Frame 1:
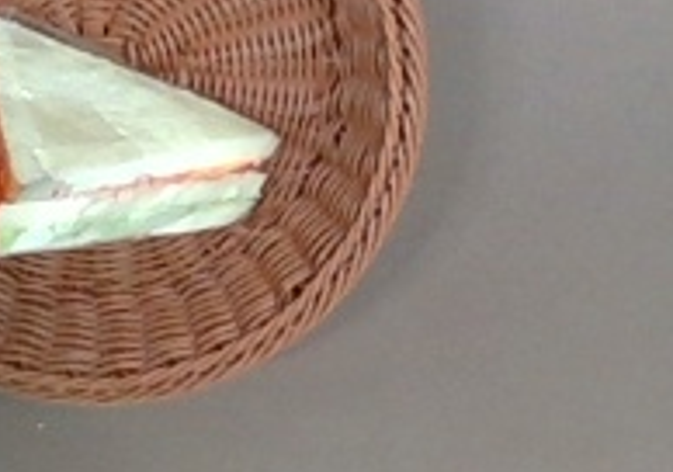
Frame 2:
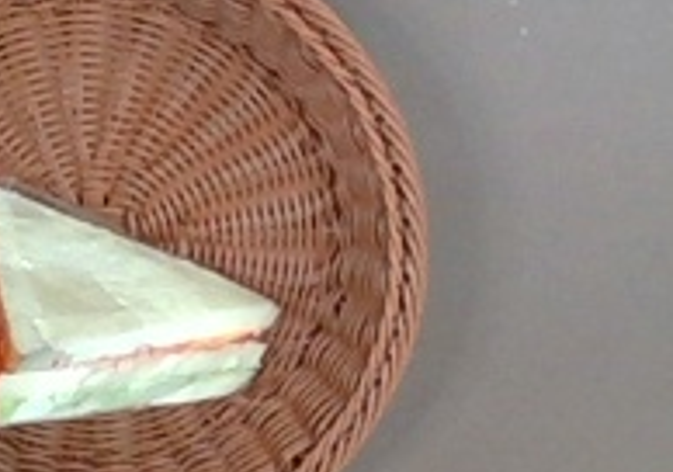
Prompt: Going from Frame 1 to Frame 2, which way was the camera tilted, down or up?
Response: up

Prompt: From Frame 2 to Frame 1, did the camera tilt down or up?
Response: down

